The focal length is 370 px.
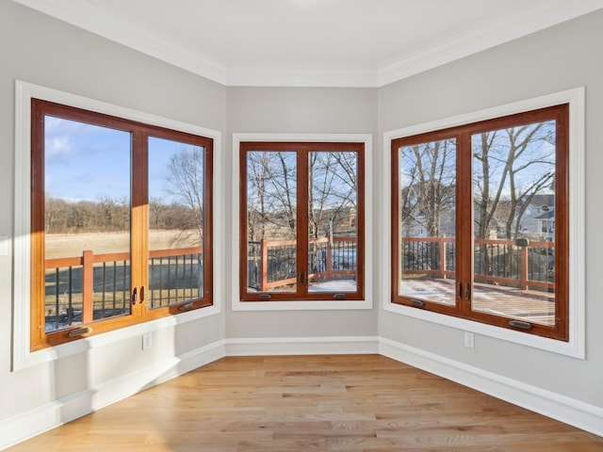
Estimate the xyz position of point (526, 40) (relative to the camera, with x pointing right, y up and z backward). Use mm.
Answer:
(1646, 1363, -2719)

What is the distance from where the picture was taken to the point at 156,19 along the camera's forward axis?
9.28ft

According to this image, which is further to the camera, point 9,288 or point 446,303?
point 446,303

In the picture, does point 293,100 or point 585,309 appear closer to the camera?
point 585,309

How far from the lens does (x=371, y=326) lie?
378 cm

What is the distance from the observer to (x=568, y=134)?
2518mm

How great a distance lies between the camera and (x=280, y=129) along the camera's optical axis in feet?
12.1

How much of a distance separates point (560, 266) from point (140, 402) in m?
3.19

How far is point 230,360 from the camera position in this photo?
3.60m

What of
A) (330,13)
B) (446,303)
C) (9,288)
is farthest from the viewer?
(446,303)

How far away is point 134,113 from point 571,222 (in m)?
3.29

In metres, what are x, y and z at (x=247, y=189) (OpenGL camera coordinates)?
(-0.54, 0.36, -3.73)

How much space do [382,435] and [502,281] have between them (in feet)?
4.97

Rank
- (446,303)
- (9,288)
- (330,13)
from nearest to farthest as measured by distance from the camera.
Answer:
(9,288), (330,13), (446,303)

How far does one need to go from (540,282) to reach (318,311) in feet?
6.34

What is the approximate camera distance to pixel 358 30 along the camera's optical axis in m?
3.00

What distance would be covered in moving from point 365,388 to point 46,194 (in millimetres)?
2737

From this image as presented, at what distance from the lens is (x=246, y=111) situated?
12.1ft

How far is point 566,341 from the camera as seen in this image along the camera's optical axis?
2535 mm

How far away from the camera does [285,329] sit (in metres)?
3.74

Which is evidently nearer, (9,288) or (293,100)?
(9,288)

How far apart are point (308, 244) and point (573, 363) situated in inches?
90.4

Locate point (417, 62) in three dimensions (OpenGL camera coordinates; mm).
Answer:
(1062, 1492, -3389)
